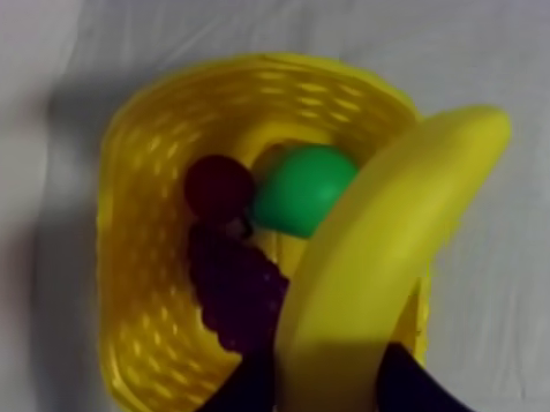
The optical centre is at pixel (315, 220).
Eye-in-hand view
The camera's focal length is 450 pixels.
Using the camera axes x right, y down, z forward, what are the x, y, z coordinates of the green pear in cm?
(-0.5, -2.0, 28.8)
